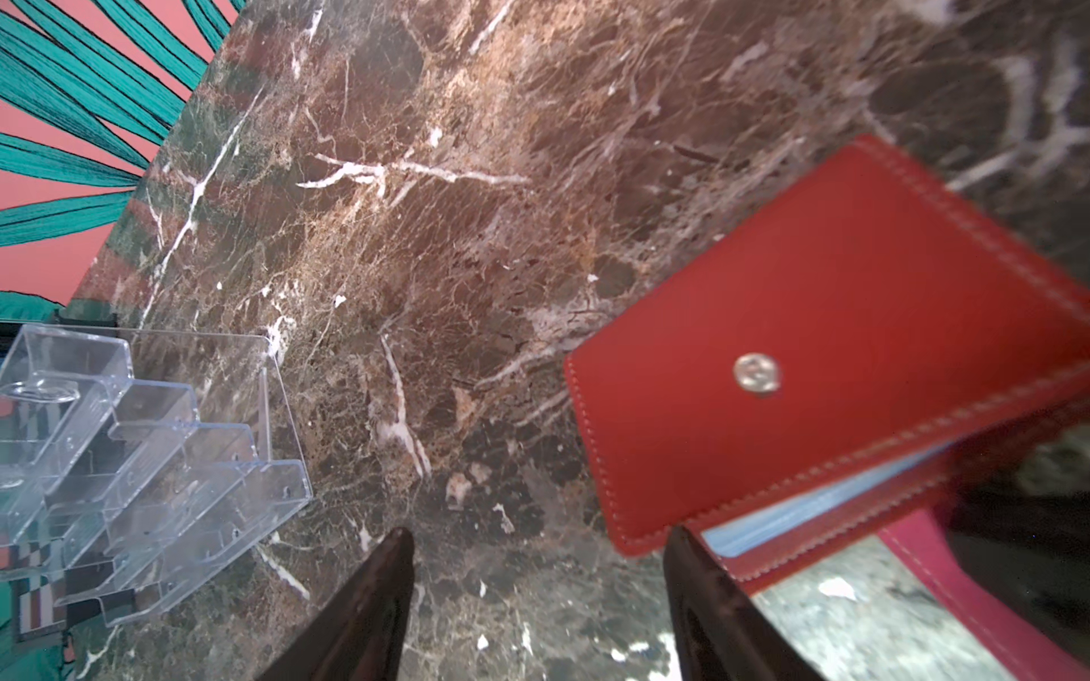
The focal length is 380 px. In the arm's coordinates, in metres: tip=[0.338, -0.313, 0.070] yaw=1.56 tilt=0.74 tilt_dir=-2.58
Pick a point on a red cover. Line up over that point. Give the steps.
Red cover: pixel (921, 330)
Where the gripper would land: (600, 491)
Gap right in the picture ≈ 0.081 m
Gap up in the picture ≈ 0.048 m
Picture right, in the arm's axes = (cos(yaw), sin(yaw)) = (cos(1.56), sin(1.56)) = (0.011, 1.000)
Picture up, in the arm's axes = (-sin(yaw), cos(yaw)) = (-1.000, 0.011)
Move = gap right × picture right + gap up × picture up = 0.081 × (0.011, 1.000) + 0.048 × (-1.000, 0.011) = (-0.047, 0.082) m
New position = tip + move = (0.338, -0.313) + (-0.047, 0.082) = (0.291, -0.231) m
Distance to move = √((-0.047)² + 0.082²) = 0.095 m
Lined up already (within 0.02 m)? 0.095 ≥ 0.02, so no
